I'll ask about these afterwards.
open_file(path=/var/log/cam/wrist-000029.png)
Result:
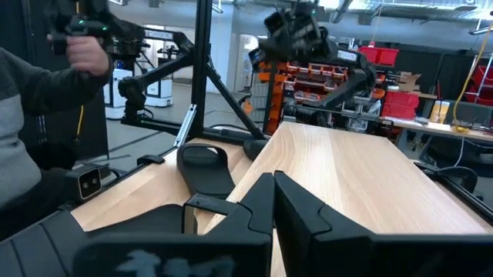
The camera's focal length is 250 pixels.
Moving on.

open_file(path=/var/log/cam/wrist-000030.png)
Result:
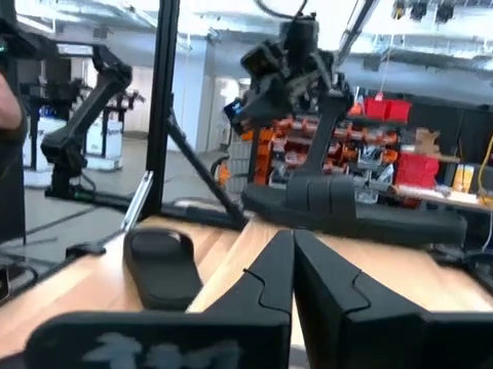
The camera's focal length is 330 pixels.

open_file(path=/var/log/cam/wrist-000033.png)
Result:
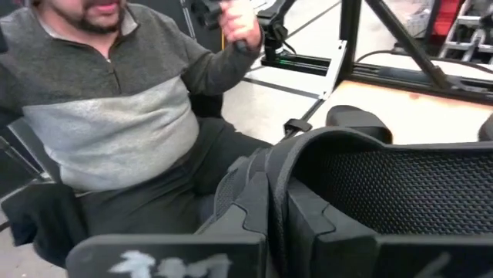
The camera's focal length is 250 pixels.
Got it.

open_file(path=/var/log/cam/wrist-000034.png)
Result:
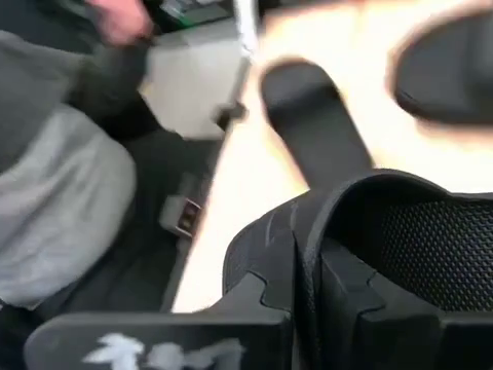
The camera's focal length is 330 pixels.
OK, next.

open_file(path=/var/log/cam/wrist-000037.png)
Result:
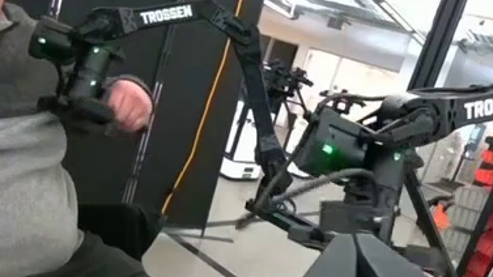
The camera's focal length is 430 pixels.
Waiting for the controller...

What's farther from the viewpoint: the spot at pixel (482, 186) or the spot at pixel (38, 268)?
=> The spot at pixel (482, 186).
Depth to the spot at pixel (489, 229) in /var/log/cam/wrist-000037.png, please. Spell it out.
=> One thousand nine hundred forty-one millimetres.
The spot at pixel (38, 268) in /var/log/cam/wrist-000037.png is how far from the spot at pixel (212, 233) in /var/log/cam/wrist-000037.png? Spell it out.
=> One thousand nine hundred sixty-eight millimetres.
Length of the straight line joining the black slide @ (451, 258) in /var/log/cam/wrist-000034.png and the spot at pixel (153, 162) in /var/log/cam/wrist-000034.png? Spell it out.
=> Seven hundred ninety-three millimetres.
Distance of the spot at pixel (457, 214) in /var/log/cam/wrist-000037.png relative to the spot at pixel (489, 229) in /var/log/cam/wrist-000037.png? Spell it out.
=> Two hundred seventy-six millimetres.
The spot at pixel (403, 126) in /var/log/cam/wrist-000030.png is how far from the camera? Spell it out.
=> One thousand eight hundred ninety-four millimetres.
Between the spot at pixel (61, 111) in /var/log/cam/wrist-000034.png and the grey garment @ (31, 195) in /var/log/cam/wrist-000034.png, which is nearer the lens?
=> The grey garment @ (31, 195) in /var/log/cam/wrist-000034.png.
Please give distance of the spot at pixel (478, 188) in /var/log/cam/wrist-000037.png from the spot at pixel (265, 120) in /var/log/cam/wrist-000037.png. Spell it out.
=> One thousand seven hundred sixty-six millimetres.
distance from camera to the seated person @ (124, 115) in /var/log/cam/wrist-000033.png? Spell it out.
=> Six hundred nineteen millimetres.
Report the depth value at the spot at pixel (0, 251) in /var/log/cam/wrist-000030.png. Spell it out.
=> Two thousand fifty-nine millimetres.
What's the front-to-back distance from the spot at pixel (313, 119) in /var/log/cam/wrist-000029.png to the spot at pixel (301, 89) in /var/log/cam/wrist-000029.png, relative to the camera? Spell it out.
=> One thousand three hundred sixty-eight millimetres.
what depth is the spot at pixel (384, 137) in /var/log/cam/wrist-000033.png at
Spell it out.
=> Four hundred thirty millimetres.
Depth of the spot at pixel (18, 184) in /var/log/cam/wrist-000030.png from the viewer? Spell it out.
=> Two thousand one hundred fifty-five millimetres.
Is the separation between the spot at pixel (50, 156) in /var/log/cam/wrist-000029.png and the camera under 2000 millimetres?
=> Yes.
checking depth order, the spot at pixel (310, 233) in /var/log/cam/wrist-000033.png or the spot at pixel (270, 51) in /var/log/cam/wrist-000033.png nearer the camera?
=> The spot at pixel (310, 233) in /var/log/cam/wrist-000033.png.
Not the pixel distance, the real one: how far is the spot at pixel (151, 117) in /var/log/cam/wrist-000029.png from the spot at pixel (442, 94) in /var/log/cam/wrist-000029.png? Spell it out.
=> Three thousand seven hundred sixty-four millimetres.
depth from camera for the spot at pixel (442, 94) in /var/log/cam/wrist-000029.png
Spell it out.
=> Three thousand two hundred thirty millimetres.
